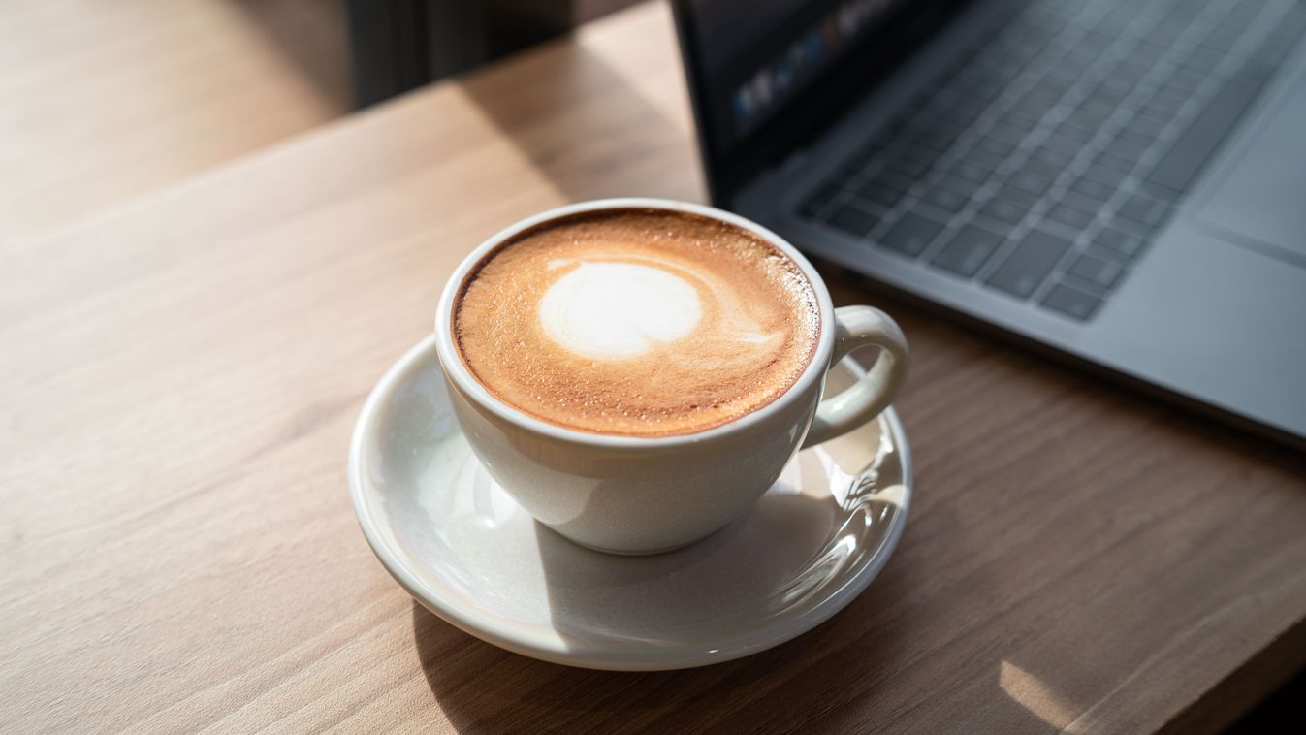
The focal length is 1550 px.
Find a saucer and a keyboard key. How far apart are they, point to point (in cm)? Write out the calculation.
Saucer: at (608, 589), depth ≈ 38.2 cm
Keyboard key: at (1209, 128), depth ≈ 61.3 cm
Offset across the image ≈ 27.5 cm
Depth offset = 61.3 - 38.2 = 23.1 cm
Distance = √(offset across the image² + depth offset²) = √(27.5² + 23.1²) = 35.9 cm
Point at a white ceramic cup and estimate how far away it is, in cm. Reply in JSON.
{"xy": [666, 464], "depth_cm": 35.2}
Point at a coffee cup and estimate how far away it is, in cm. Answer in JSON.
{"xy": [651, 367], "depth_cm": 37.4}
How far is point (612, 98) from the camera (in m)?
0.614
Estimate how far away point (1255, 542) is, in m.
0.428
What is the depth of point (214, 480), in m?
0.433
